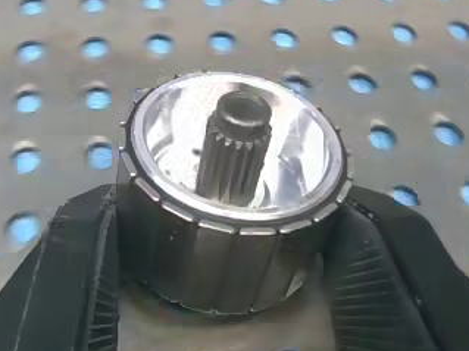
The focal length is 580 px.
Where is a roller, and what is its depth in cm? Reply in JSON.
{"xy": [231, 181], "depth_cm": 8.5}
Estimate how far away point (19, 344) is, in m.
0.06
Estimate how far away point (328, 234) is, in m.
0.09
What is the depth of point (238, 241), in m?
0.08
